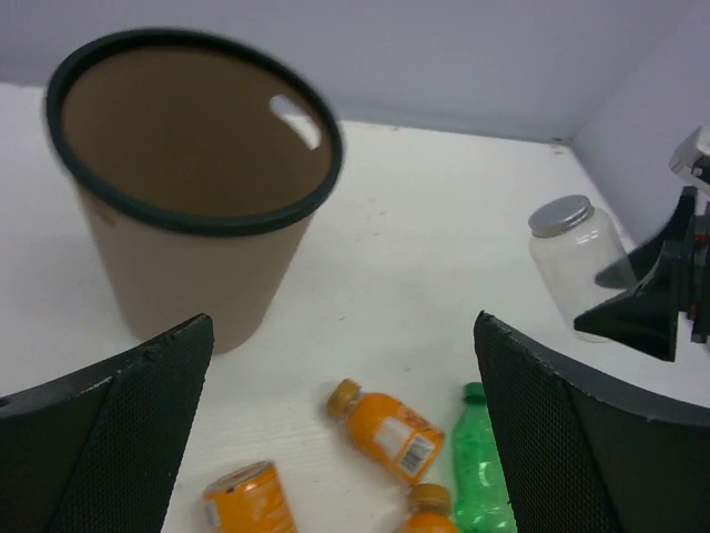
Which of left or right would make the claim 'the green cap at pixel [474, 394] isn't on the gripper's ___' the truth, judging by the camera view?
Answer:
left
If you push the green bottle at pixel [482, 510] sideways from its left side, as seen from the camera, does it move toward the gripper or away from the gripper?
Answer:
away from the gripper
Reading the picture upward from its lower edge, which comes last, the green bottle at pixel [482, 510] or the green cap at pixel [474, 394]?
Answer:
the green cap
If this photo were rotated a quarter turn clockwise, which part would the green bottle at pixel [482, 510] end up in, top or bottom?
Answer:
bottom
